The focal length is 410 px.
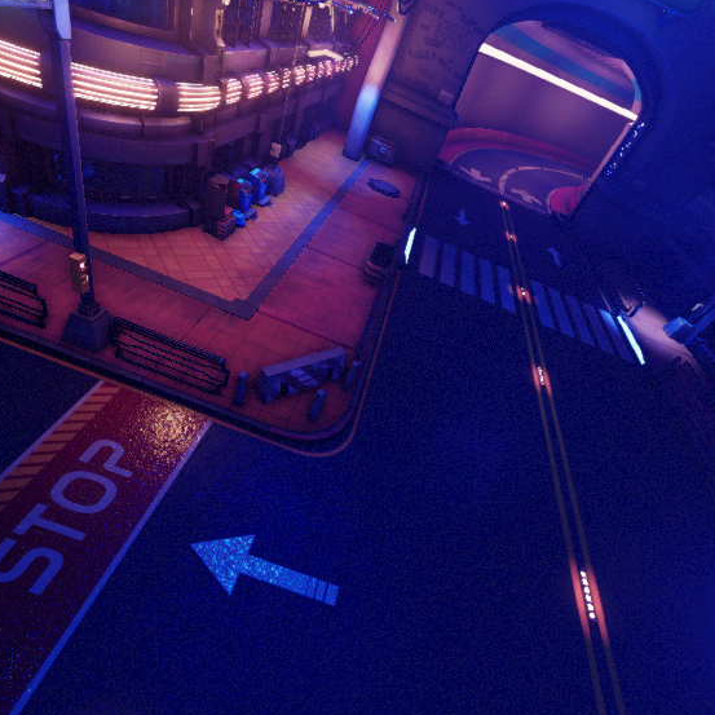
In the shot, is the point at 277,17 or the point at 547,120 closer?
the point at 277,17

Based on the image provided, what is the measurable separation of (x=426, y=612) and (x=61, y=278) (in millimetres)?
12194

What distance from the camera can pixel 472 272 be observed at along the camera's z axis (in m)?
20.7

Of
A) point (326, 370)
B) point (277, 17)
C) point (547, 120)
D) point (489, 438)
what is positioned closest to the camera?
point (326, 370)

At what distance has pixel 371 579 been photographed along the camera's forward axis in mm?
8498

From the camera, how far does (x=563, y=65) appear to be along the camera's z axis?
47.3 meters

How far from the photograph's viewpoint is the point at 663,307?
84.3 feet

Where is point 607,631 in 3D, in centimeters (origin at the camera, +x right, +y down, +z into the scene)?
(564, 617, 926)

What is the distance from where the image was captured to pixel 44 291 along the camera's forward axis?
430 inches

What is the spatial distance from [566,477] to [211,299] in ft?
39.5

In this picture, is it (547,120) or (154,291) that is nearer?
(154,291)

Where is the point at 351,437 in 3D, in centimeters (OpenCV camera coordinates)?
(-15, 208, 1089)

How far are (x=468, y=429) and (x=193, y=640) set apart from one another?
854 centimetres

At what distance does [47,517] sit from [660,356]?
80.6ft

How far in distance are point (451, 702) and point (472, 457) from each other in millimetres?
5661

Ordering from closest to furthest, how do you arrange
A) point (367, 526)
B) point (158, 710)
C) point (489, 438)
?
point (158, 710)
point (367, 526)
point (489, 438)

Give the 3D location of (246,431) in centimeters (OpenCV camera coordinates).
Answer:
(-264, 175, 1006)

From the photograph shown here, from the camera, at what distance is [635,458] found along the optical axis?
14.1 meters

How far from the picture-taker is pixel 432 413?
12.5m

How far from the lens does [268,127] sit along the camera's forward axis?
20.5m

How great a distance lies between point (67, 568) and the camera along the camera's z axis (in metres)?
7.16

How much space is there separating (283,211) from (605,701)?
1867 centimetres

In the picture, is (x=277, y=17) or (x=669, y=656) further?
(x=277, y=17)
